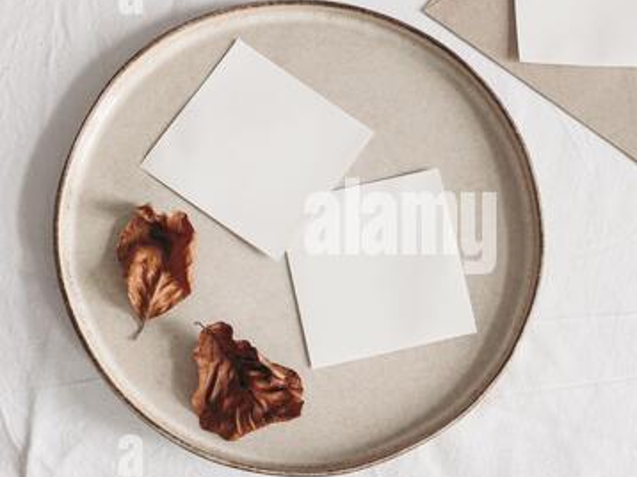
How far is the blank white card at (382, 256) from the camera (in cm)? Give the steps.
Opposite edges: (293, 286), (459, 251)
Physical size ≈ 11.3 cm
Size in the image = sqrt((459 - 293)^2 + (286 - 251)^2) = 170 px
Focal length ≈ 830 px
Distance = focal length * physical size / size in the image = 830 * 11.3 / 170 = 55.2 cm
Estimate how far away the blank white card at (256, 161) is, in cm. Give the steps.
Opposite edges: (195, 91), (332, 189)
Physical size ≈ 11.1 cm
Size in the image = sqrt((332 - 195)^2 + (189 - 91)^2) = 168 px
Distance = focal length * physical size / size in the image = 830 * 11.1 / 168 = 54.8 cm
